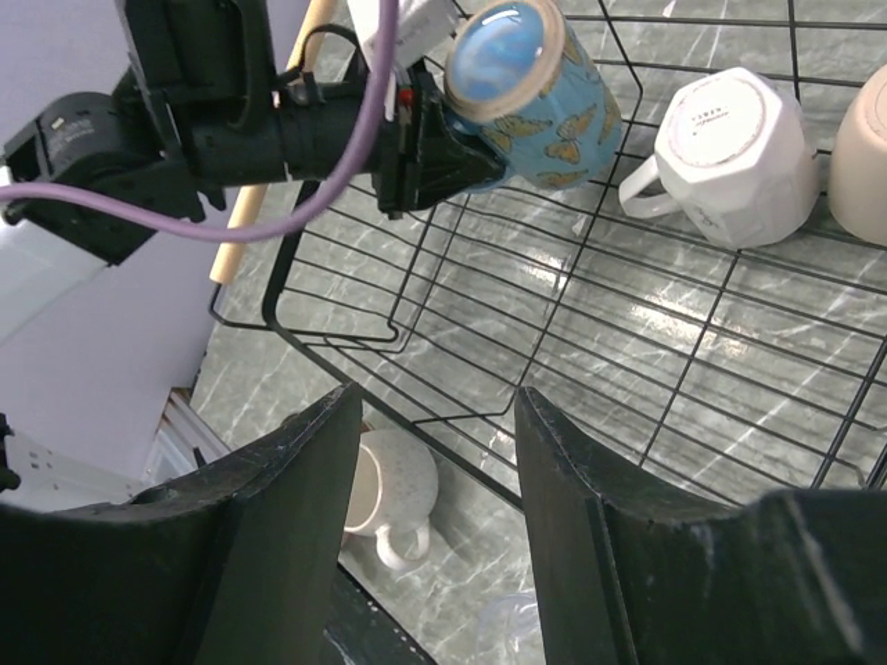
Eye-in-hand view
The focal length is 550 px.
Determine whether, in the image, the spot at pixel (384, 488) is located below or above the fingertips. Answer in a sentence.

The spot at pixel (384, 488) appears below the fingertips in the image.

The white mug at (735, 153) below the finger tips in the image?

No.

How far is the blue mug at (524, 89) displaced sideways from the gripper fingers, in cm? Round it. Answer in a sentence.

The TCP must translate sideways to align with the blue mug at (524, 89), by 4 centimeters right.

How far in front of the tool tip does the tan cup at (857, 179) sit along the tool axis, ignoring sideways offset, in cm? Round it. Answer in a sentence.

Moving straight along its axis, the tool tip reaches the level of the tan cup at (857, 179) after 16 centimeters.

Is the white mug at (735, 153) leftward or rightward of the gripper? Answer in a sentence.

In the photo, the white mug at (735, 153) is found to the right of the gripper.

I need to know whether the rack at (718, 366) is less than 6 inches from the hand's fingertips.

no

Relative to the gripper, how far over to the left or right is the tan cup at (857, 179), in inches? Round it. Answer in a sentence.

The lateral move that lines the hand up with the tan cup at (857, 179) is 8 inches right.

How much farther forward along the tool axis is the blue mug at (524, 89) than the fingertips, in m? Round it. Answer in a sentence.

Only counting the approach direction, the blue mug at (524, 89) is forward of the fingertip plane by 0.23 meters.

